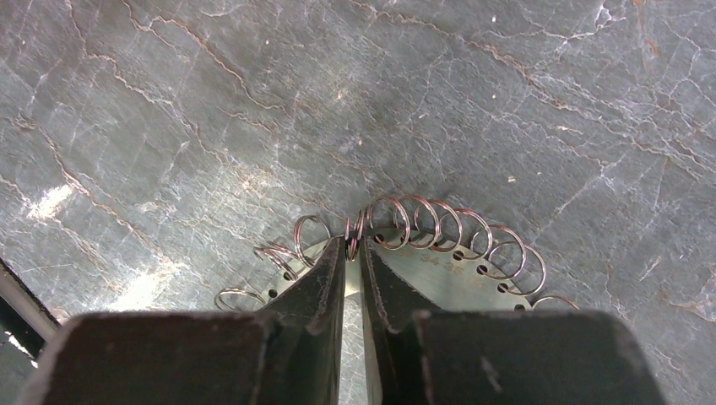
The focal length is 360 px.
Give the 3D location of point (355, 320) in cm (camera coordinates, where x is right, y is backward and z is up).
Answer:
(-0.1, -16.6, -5.3)

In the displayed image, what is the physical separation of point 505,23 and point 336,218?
0.104 meters

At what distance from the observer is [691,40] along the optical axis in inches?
5.21

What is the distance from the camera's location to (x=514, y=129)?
14.5 cm

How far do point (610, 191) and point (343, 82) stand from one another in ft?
0.381

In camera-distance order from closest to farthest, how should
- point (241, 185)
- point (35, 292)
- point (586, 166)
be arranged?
1. point (586, 166)
2. point (241, 185)
3. point (35, 292)

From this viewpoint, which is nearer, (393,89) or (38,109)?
(393,89)

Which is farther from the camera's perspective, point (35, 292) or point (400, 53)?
point (35, 292)

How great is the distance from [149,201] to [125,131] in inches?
1.35

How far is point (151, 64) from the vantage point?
16.3 cm

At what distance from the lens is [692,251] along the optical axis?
0.466ft

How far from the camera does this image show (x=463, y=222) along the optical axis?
15.3cm

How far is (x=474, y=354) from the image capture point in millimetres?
32

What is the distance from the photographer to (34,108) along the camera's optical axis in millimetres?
174

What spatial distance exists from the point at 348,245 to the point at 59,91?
6.13 inches

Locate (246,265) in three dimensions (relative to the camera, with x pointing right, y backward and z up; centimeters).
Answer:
(-5.2, -17.0, -2.9)

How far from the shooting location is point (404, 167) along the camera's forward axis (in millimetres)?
153
